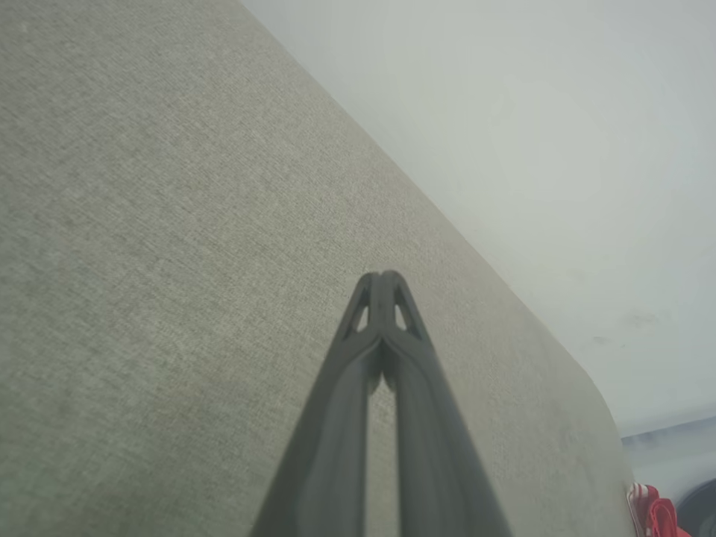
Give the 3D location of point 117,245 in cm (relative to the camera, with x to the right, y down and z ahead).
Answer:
(-10.3, -1.0, 16.5)

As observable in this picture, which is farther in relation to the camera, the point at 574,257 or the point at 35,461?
the point at 574,257

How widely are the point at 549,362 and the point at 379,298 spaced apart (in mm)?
428

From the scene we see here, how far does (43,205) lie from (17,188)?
11 mm

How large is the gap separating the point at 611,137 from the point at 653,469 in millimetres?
1024

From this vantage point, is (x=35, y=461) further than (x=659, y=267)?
No

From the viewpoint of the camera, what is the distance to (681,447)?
94.4 centimetres

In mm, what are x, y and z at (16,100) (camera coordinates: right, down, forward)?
(-149, -73, 164)

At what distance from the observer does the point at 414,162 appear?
0.621 metres

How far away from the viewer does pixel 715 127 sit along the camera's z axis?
48.7 centimetres

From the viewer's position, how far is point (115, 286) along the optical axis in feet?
0.519

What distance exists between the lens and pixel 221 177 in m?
0.222

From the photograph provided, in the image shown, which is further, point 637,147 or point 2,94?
point 637,147

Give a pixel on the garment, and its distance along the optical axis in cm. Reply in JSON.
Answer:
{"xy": [654, 515], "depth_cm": 43.2}

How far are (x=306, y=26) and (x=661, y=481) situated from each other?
55.35 inches

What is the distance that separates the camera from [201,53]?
10.46 inches

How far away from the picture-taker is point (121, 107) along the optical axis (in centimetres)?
19.8

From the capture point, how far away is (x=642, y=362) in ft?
2.711
